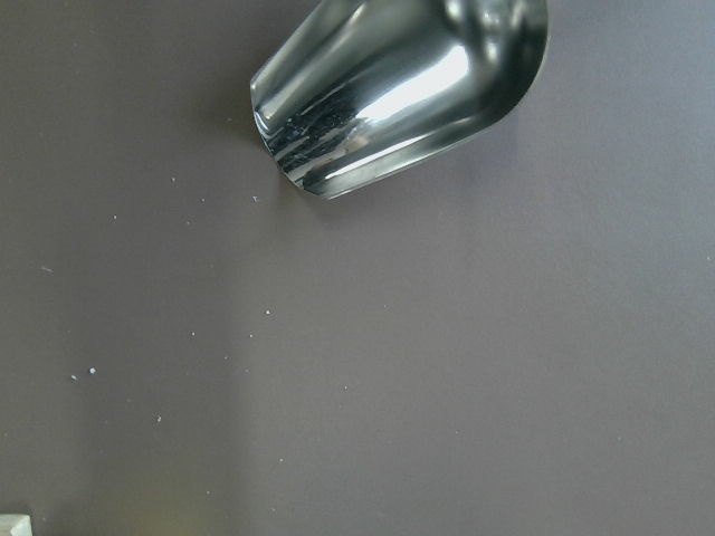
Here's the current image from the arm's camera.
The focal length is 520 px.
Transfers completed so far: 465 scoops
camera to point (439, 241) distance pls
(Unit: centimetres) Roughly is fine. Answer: 29
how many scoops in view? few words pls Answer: Just one scoop.
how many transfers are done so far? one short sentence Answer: 465 scoops have been transferred so far.
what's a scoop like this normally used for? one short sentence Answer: It's normally used for scooping up and transferring loose, dry material such as grains or powder.
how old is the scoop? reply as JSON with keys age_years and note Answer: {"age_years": null, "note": "can't tell the scoop's age from a photo"}
